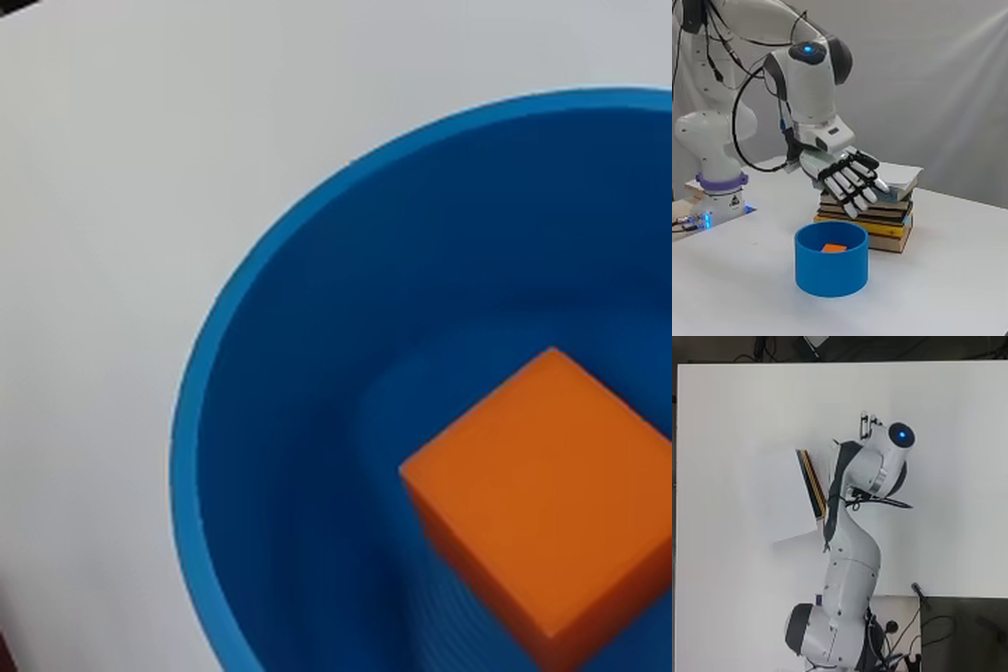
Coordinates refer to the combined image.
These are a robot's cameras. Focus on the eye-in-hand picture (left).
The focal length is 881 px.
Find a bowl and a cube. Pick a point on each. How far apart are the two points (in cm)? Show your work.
Bowl: at (228, 338), depth: about 20.9 cm
Cube: at (560, 498), depth: about 21.2 cm
Difference across the image: about 8.8 cm
Depth difference = 21.2 - 20.9 = 0.3 cm
Straight-line distance = sqrt(difference across the image^2 + depth difference^2) = sqrt(8.8^2 + 0.3^2) = 8.8 cm
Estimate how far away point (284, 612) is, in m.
0.222
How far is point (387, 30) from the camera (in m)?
0.392
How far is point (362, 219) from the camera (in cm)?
22.7
